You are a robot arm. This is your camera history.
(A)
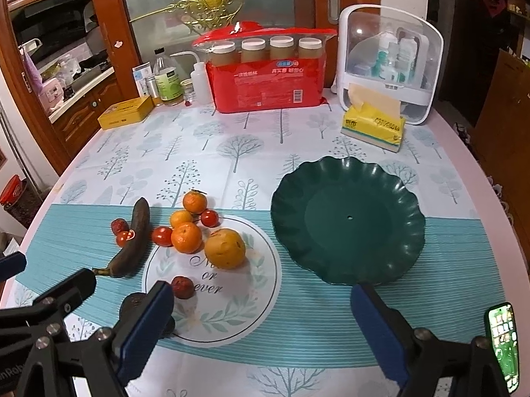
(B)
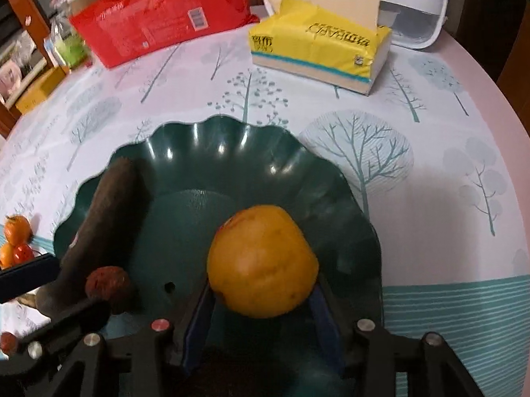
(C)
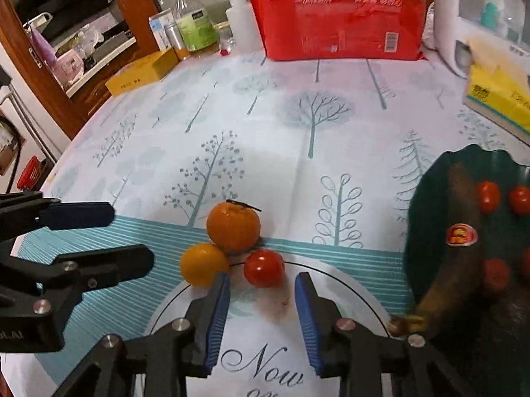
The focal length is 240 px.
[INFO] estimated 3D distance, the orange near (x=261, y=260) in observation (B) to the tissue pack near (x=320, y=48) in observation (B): 19.5 cm
